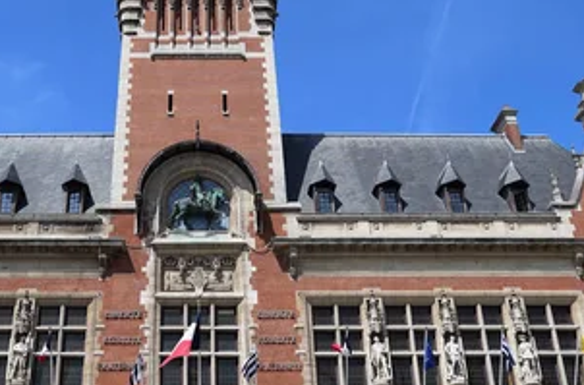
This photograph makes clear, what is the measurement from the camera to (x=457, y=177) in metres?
35.5

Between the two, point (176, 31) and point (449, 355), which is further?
point (176, 31)

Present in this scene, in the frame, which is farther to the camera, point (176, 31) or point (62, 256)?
point (176, 31)

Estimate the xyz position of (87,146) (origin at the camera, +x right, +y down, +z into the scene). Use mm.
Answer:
(-9215, -2080, 37372)

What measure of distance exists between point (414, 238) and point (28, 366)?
14827mm

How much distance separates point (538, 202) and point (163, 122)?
51.9 feet

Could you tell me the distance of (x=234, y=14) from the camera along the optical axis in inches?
1468

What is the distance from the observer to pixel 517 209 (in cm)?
3526

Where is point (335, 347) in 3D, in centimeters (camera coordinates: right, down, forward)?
(148, 541, 3049)

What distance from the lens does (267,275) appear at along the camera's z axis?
31.8 m

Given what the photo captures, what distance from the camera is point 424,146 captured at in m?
39.2

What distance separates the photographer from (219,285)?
31.6 meters

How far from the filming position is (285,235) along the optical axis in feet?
107

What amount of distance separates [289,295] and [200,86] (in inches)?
387

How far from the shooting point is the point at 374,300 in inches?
1244

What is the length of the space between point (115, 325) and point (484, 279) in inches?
543

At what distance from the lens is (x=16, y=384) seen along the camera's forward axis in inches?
1131

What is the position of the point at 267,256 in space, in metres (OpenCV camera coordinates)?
(-0.94, 2.38, 32.09)

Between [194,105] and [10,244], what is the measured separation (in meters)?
9.44

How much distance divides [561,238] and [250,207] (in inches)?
462
